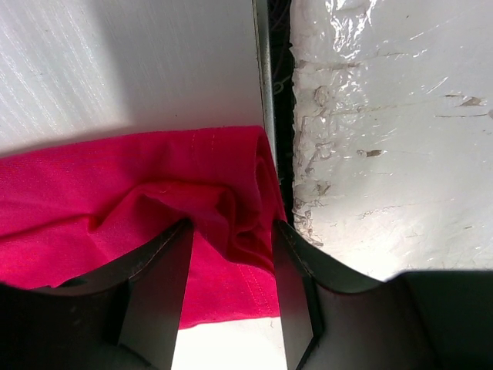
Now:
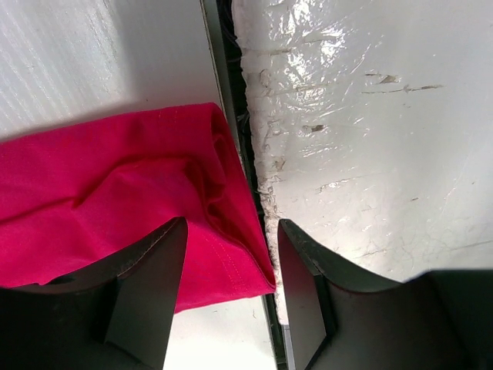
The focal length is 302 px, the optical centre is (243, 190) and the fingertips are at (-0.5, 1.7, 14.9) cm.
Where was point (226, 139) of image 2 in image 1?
[266, 163]
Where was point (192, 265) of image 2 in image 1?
[215, 285]
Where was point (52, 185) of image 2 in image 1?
[65, 202]
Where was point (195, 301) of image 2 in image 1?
[215, 319]
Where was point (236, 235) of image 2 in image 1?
[266, 260]
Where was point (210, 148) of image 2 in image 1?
[251, 175]
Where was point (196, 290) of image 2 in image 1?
[216, 307]
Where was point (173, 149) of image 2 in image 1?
[204, 173]
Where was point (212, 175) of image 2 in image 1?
[246, 201]
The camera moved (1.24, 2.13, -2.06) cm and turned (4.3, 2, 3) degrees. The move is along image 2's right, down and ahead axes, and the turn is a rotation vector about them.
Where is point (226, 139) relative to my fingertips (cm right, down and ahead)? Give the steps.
In image 1: (266, 163)
Lens distortion: small
With the camera's turn undone = (266, 163) rotated by (-4.3, -2, -3) degrees = (255, 185)
Shift in y = 185 - 139 = 46 px
Pixels from centre = 185 - 190 = -5 px
Depth = (focal length * move down - pixels from centre * move ahead) / shift = (302 * 2.13 - (-5) * (-2.06)) / 46 = (643.26 - 10.3) / 46 = 632.96 / 46 = 13.8 cm
Right of the camera = (x - centre x) * depth / focal length = (226 - 243) * 13.8 / 302 = -0.8 cm
Down from the camera = (y - centre y) * depth / focal length = (139 - 190) * 13.8 / 302 = -2.3 cm
From the fingertips = (right, down, depth) - fingertips = (-0.8, -2.3, 13.8) - (-0.5, 1.7, 14.9) = (-0.3, -4.0, -1.1) cm
If I closed now, would that point be between the fingertips? no
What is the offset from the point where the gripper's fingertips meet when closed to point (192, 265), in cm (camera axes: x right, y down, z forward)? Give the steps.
In image 1: (215, 285)
Lens distortion: small
With the camera's turn undone = (215, 285) rotated by (-4.3, -2, -3) degrees = (209, 313)
Shift in y = 313 - 265 = 48 px
Pixels from centre = 313 - 190 = 123 px
Depth = (focal length * move down - pixels from centre * move ahead) / shift = (302 * 2.13 - 123 * (-2.06)) / 48 = (643.26 - (-253.38)) / 48 = 896.64 / 48 = 18.7 cm
Right of the camera = (x - centre x) * depth / focal length = (192 - 243) * 18.7 / 302 = -3.2 cm
Down from the camera = (y - centre y) * depth / focal length = (265 - 190) * 18.7 / 302 = 4.6 cm
From the fingertips = (right, down, depth) - fingertips = (-3.2, 4.6, 18.7) - (-0.5, 1.7, 14.9) = (-2.7, 2.9, 3.8) cm
If I closed now, would that point be between the fingertips? no
